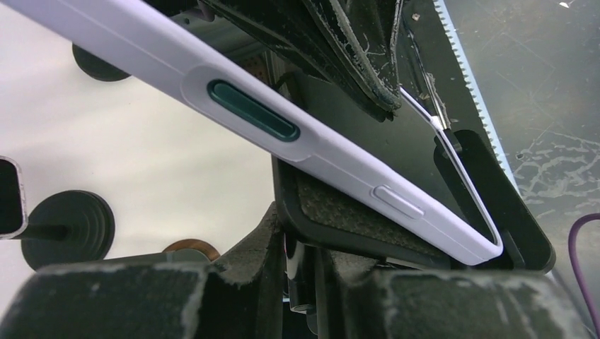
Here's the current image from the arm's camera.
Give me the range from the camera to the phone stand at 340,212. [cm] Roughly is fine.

It's about 10 cm away.

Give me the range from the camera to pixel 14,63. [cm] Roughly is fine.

It's about 46 cm away.

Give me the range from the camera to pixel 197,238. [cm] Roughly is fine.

It's about 39 cm away.

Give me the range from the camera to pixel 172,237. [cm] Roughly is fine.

It's about 39 cm away.

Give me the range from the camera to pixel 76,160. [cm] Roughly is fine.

It's about 42 cm away.

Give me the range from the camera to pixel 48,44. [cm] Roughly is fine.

It's about 46 cm away.

